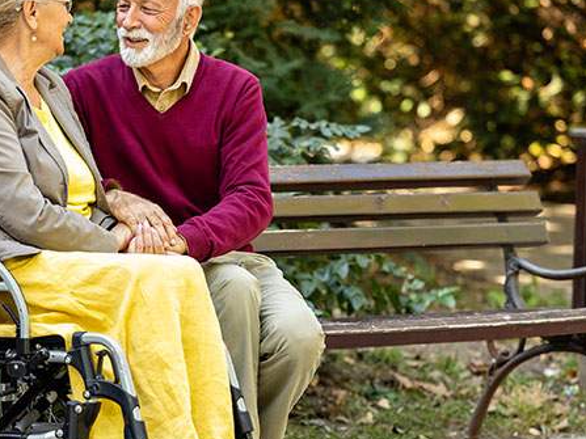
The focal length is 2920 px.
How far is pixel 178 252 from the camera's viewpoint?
308 inches

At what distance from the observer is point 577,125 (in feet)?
69.6

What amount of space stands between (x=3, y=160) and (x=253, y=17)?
5734 mm

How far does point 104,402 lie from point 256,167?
126 cm

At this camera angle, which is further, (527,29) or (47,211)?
(527,29)

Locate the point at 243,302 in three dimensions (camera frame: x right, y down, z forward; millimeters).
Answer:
(-134, 222, 7853)

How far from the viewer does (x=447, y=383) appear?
11.8m

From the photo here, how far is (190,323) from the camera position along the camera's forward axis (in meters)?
7.31

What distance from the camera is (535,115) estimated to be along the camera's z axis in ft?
70.1

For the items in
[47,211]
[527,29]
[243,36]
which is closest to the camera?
[47,211]

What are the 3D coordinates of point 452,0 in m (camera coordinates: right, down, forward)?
(1.15, -1.57, 20.99)

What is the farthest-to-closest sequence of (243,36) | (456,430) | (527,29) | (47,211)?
1. (527,29)
2. (243,36)
3. (456,430)
4. (47,211)

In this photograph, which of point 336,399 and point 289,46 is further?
point 289,46

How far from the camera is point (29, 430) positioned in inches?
298

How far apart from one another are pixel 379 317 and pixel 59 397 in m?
2.15

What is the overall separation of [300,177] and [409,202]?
49 cm

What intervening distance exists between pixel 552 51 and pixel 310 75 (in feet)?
26.1

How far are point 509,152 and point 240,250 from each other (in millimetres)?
12763

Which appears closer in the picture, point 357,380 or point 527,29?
point 357,380

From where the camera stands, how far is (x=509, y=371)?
10.00m

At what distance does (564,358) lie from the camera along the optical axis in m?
12.7

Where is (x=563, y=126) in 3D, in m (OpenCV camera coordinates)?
(1.98, -0.68, 21.43)

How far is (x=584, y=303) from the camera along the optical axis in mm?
11084
